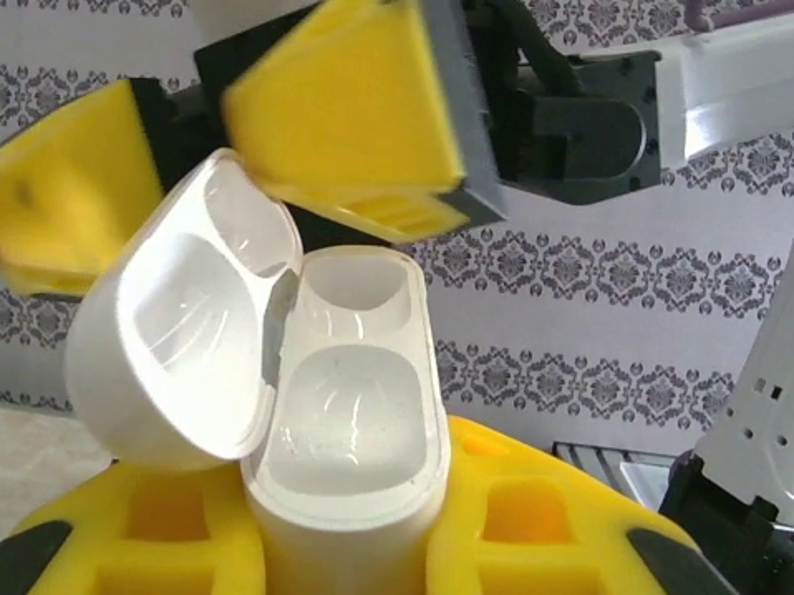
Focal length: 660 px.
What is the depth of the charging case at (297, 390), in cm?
6.4
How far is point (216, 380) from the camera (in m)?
0.066
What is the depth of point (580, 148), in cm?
24.7
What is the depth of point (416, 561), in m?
0.061
